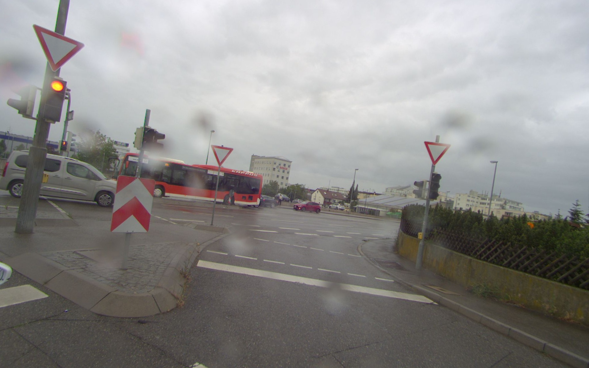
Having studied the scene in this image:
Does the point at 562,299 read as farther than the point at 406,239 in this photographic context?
No

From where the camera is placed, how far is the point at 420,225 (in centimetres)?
1146

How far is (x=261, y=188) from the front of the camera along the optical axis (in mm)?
28768

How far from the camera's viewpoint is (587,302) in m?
5.54

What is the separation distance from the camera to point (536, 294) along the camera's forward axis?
6344 mm

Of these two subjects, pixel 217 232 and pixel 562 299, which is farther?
pixel 217 232

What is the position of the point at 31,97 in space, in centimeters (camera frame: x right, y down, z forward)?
(-511, -176, 584)

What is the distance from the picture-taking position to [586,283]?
5.59 m

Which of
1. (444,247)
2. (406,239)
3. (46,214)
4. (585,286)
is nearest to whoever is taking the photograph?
(585,286)

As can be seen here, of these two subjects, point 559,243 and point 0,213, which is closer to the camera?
point 559,243

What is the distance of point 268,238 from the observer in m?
11.8

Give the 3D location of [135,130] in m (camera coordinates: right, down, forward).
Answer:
(-4.40, -1.63, 8.32)

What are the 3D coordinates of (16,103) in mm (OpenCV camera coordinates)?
(-5317, -1628, 5768)

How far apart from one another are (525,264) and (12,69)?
11.2 m

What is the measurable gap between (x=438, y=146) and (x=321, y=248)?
531cm

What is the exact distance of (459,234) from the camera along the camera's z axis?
913cm

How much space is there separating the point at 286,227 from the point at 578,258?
12922 millimetres

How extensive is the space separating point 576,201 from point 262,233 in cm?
3673

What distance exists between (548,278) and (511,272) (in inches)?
25.6

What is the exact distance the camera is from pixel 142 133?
8.42 metres

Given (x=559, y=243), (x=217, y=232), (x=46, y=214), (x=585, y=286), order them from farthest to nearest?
(x=217, y=232) → (x=46, y=214) → (x=559, y=243) → (x=585, y=286)

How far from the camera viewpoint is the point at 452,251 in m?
9.02

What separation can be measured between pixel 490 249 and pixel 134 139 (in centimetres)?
983
